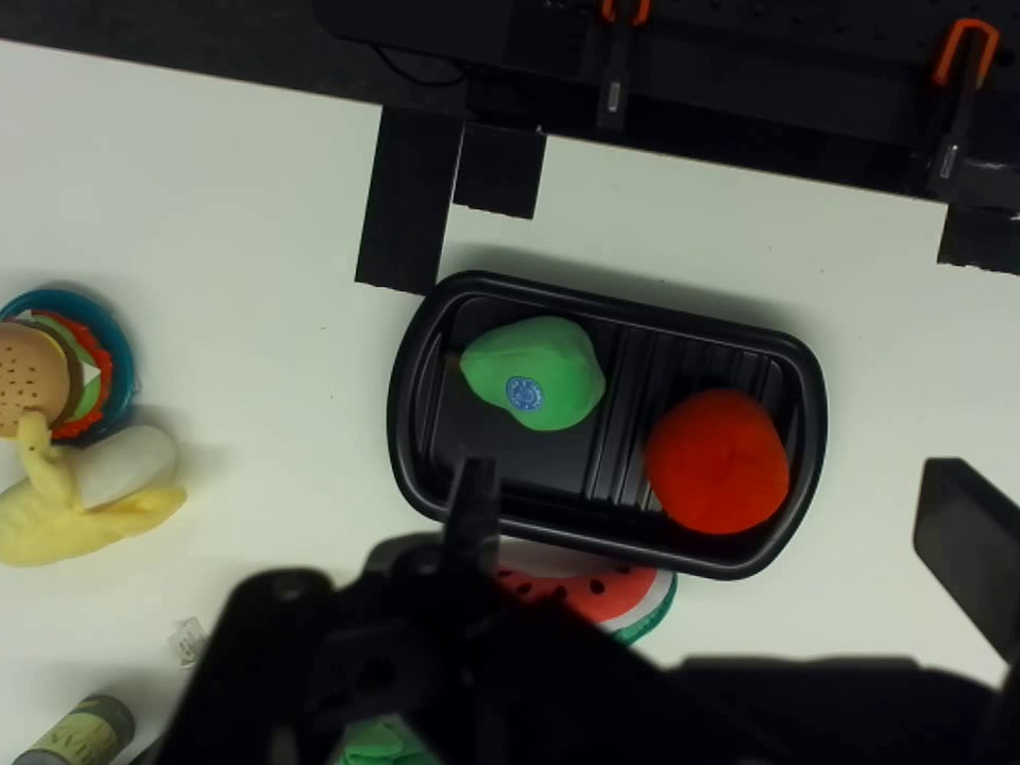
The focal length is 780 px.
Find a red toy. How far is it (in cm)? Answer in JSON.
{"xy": [719, 462], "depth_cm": 41.5}
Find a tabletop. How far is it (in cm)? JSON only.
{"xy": [933, 351], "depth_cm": 47.4}
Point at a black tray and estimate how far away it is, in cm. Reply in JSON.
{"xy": [622, 415], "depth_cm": 48.2}
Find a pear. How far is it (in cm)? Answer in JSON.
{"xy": [545, 367], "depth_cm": 42.0}
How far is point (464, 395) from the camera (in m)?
0.48
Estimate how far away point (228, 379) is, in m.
0.50
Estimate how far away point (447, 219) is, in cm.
47.5
